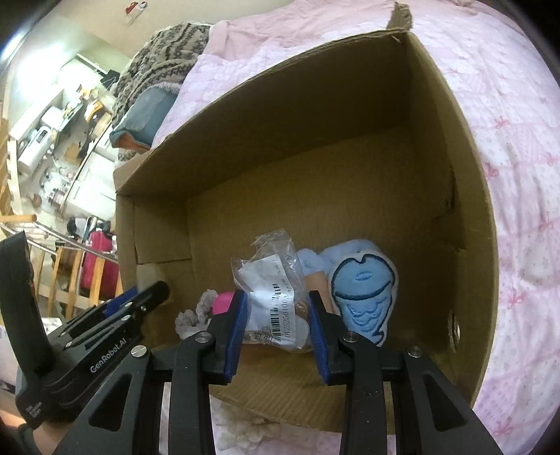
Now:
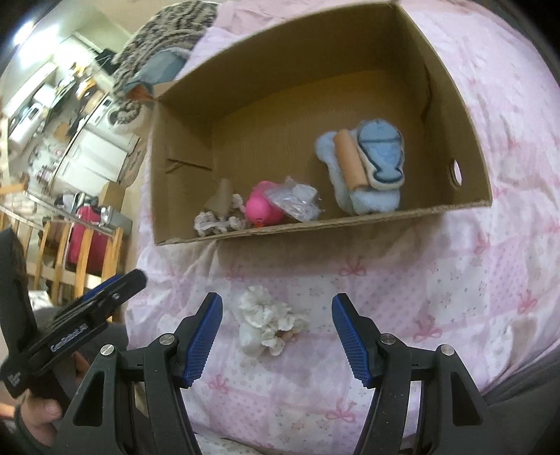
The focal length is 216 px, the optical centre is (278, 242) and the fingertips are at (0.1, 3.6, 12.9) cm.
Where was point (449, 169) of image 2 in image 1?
[451, 319]
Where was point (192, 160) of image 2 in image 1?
[164, 256]
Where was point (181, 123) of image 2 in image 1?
[150, 213]
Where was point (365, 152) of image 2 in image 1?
[338, 308]
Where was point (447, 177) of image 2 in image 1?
[447, 326]
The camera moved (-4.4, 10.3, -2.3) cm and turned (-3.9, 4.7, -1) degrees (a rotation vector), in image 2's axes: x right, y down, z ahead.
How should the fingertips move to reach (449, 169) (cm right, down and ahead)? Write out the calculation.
Same point in image 1: (451, 319)
Lens distortion: too large to triangulate
Depth ~ 13.1 cm
Right of the camera ~ 14.4 cm
Down from the camera ~ -6.1 cm
From the fingertips = (right, down, depth) - fingertips = (14.4, -6.1, 13.1) - (0.1, 3.6, 12.9) = (14.3, -9.7, 0.2) cm
Between the fingers? no
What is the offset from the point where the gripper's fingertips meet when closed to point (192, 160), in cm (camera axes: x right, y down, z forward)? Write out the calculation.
Same point in image 1: (164, 256)
Lens distortion: too large to triangulate
Depth ~ 24.6 cm
Right of the camera ~ -11.0 cm
Down from the camera ~ -10.5 cm
From the fingertips = (right, down, depth) - fingertips = (-11.0, -10.5, 24.6) - (0.1, 3.6, 12.9) = (-11.1, -14.1, 11.7) cm
Between the fingers? no
